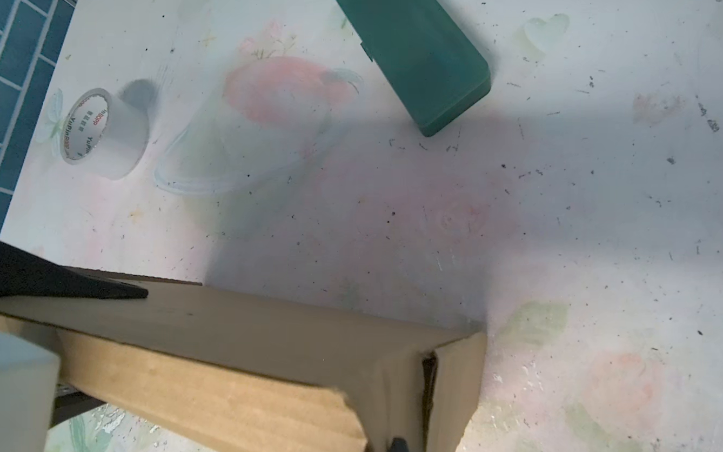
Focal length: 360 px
For the log: distance between the dark green flat block seen at x=407, y=30 and the surface at x=606, y=376 (cm)? No need to be exact.
30 centimetres
Which is farther from the spot the photo was taken from, the surface at x=60, y=82 or the dark green flat block seen at x=407, y=30?
the surface at x=60, y=82
Work out how far the surface at x=702, y=155 is from the camera's viewpoint. [cm] No need to be exact.
23 centimetres
Pick the farther one: the surface at x=289, y=163 or the surface at x=660, y=259.
the surface at x=289, y=163
What depth does the camera see the surface at x=684, y=37 at (cm)? No need to be exact.
26 centimetres
Let me know the depth of the surface at x=606, y=376. [cm] No need to be exact.
22 centimetres
Depth to the surface at x=400, y=392, please. [cm] No need to be exact.
10 centimetres
